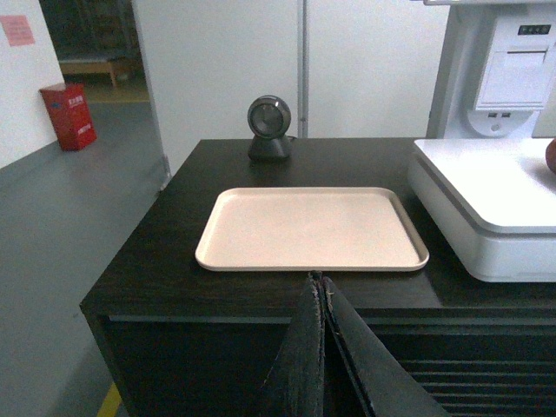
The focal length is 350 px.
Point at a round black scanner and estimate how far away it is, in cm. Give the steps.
Location: (270, 127)
Edge pixels: (268, 95), (268, 160)
Size in pixels = 160 - 95 = 65 px
Real size ≈ 13.3 cm
Distance from the camera = focal length * real size / size in pixels = 350 * 13.3 / 65 = 71.6 cm
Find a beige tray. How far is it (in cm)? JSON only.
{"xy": [313, 228], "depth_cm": 52.8}
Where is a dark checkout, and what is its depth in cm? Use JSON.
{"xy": [174, 252], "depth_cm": 48.4}
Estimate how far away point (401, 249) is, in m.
0.471
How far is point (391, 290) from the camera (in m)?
0.405
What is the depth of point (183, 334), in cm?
41.3
